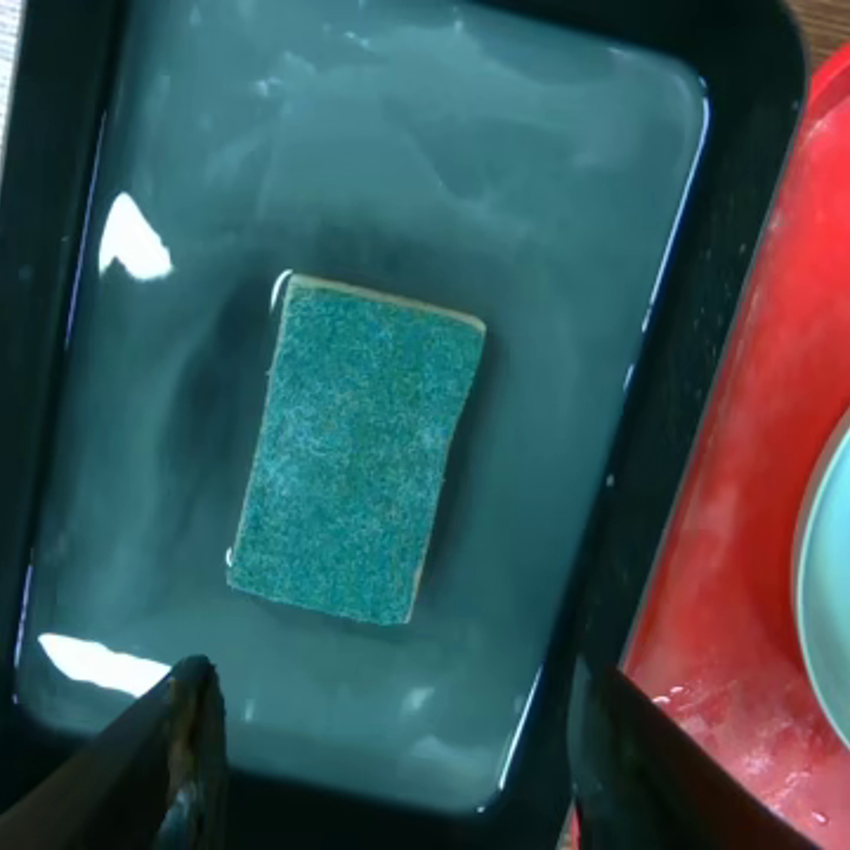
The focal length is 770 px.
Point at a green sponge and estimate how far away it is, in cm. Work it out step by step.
Position in the image: (378, 352)
Edges: (315, 608), (390, 295)
Span in pixels = √((390 − 315)² + (608 − 295)²) = 322 px
Real span ≈ 9.1 cm
Distance from the camera = focal length × real span ÷ span in pixels = 770 × 9.1 ÷ 322 = 21.8 cm
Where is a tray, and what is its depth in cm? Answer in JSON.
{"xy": [220, 121], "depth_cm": 21.9}
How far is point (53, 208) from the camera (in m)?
0.208
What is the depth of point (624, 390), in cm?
23.3
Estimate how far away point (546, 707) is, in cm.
25.1
